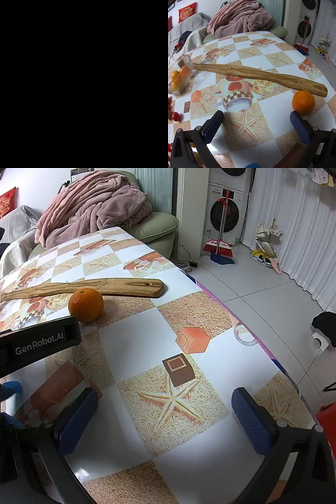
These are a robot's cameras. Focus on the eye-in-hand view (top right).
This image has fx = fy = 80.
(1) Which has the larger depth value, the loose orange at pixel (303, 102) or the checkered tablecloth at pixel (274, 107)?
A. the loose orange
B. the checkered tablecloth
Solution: B. the checkered tablecloth
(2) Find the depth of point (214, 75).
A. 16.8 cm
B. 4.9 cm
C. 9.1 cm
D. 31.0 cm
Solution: A. 16.8 cm
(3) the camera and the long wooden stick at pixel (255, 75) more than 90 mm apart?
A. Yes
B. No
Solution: A. Yes
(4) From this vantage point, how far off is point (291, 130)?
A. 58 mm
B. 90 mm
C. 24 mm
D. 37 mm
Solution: B. 90 mm
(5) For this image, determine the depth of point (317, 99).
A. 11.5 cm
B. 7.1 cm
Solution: A. 11.5 cm
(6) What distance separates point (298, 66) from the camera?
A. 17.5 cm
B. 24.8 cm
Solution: A. 17.5 cm
